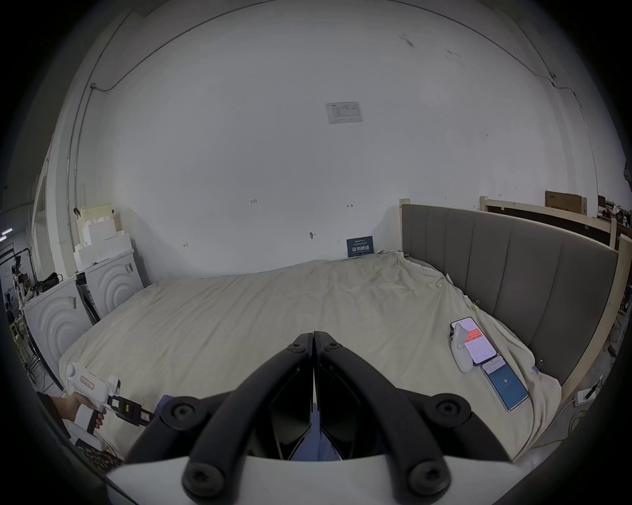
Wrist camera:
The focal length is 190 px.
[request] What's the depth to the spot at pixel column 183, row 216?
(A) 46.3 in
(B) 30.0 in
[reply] A
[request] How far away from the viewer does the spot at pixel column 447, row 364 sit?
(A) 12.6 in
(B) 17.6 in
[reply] A
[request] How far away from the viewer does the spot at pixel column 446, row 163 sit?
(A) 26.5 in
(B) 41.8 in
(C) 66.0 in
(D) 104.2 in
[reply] B
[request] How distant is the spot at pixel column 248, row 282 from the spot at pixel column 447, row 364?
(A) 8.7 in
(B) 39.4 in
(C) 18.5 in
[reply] B
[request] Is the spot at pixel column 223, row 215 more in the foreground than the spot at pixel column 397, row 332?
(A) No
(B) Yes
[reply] A
